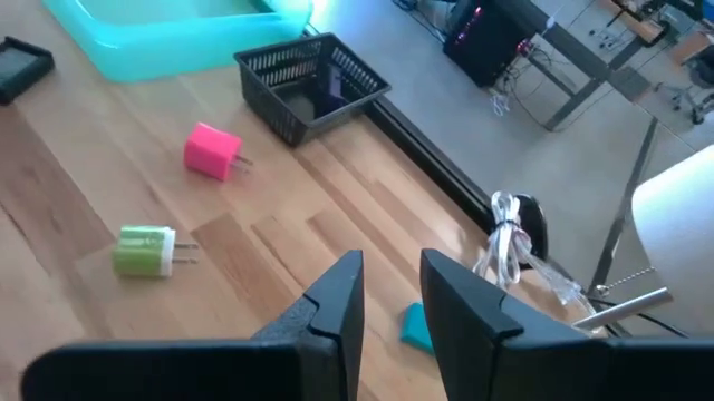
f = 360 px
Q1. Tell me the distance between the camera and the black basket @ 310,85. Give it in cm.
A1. approximately 46.1 centimetres

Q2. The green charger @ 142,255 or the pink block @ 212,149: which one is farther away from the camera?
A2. the pink block

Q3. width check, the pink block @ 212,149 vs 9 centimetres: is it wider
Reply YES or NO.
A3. NO

